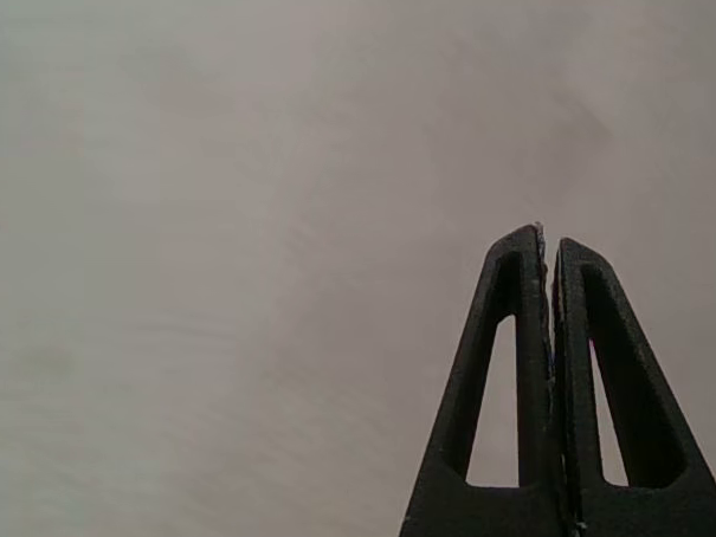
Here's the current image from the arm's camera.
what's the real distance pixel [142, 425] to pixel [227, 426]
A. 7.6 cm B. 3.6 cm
B
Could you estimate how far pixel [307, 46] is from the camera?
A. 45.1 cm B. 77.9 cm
A
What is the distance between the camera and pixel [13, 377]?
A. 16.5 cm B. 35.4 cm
B
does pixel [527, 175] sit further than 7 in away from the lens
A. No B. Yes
B
